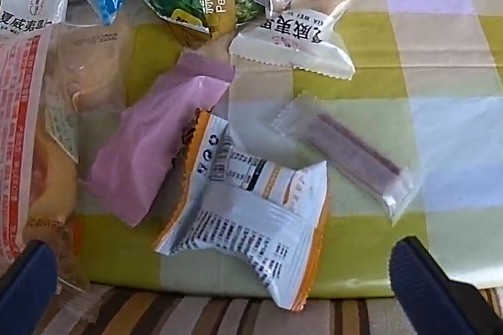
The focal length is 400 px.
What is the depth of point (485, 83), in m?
0.175
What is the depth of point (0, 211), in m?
0.128
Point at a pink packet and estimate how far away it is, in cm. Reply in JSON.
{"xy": [133, 164], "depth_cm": 16.2}
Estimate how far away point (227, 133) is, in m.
0.164
